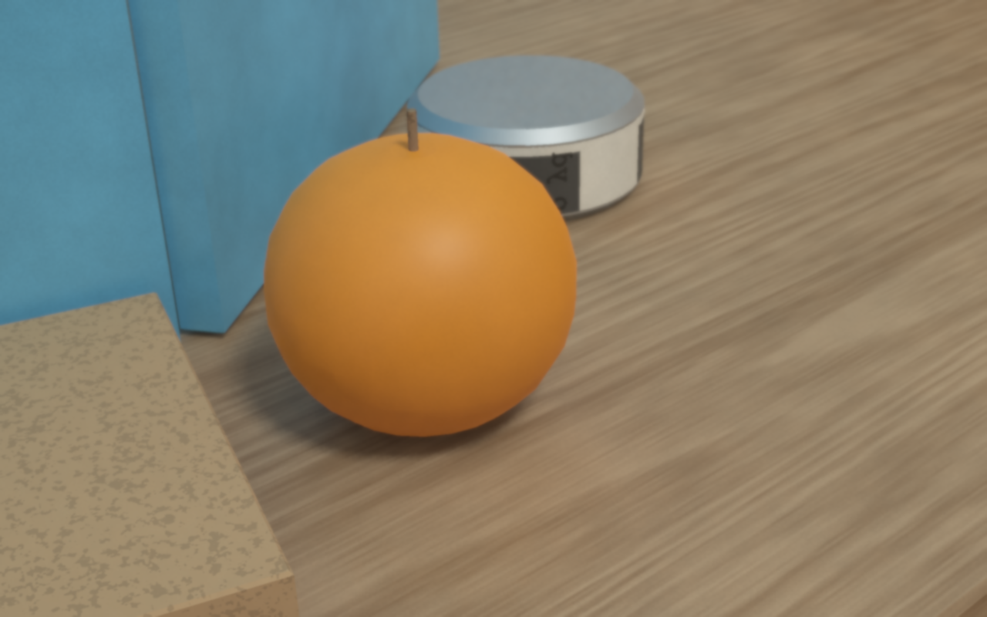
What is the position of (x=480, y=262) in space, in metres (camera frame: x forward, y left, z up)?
(0.306, 0.003, 0.011)

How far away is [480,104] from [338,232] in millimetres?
165

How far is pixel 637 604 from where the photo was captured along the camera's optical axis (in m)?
0.289

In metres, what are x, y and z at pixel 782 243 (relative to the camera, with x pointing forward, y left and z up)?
(0.440, -0.096, 0.022)

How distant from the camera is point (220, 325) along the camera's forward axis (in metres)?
0.390

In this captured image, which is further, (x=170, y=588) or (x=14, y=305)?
(x=14, y=305)

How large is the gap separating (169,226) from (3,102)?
58mm

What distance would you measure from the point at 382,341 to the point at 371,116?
224 millimetres

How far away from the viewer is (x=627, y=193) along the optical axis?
468mm

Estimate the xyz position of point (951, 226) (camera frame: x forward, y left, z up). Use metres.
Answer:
(0.448, -0.155, 0.028)

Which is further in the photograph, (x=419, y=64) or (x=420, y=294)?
(x=419, y=64)

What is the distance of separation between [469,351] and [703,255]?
14.8 centimetres

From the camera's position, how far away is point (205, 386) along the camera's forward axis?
14.61 inches

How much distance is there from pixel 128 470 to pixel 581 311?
0.154 m

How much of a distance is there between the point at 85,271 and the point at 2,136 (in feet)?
0.147

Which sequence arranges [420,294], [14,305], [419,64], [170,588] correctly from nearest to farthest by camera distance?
[170,588], [420,294], [14,305], [419,64]

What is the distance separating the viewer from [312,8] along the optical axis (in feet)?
1.443

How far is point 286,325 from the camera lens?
0.320m

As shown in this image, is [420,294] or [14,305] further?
[14,305]

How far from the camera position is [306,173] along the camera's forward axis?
0.448 meters

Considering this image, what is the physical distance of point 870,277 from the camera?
41.8 centimetres

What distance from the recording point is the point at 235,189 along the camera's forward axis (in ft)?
1.280

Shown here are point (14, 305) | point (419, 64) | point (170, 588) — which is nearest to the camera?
point (170, 588)
